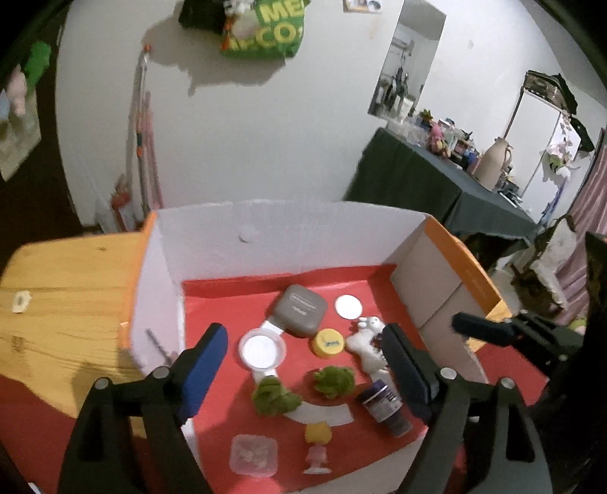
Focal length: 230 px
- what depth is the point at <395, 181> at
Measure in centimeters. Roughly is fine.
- 103cm.
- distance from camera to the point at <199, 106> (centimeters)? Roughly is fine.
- 83cm.
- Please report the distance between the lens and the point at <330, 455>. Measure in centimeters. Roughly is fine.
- 15cm.
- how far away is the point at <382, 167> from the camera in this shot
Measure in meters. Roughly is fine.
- 1.12m.
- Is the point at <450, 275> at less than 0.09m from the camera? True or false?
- False.
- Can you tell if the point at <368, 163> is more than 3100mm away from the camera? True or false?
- False.
